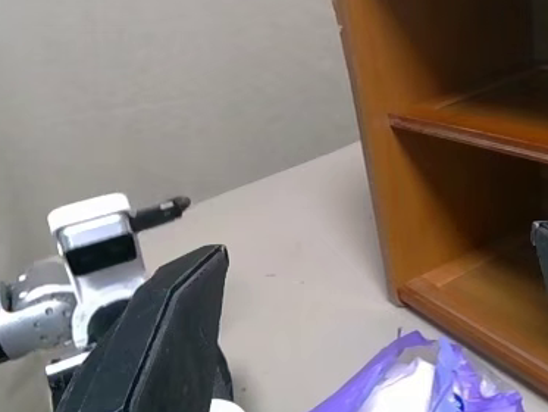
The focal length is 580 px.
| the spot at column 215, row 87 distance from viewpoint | 85.2 cm |
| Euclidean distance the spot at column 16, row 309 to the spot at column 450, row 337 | 28.6 cm |
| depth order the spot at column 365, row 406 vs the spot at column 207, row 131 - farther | The spot at column 207, row 131 |
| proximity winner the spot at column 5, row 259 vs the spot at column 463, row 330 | The spot at column 463, row 330 |
